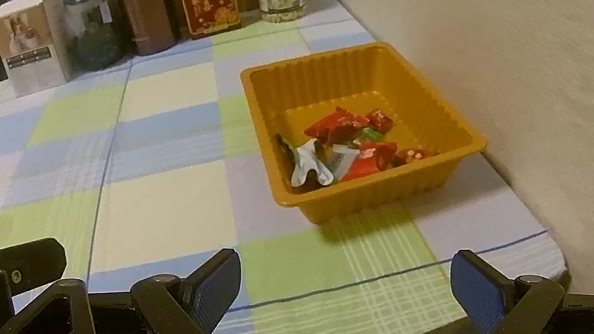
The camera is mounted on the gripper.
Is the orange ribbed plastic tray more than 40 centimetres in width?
no
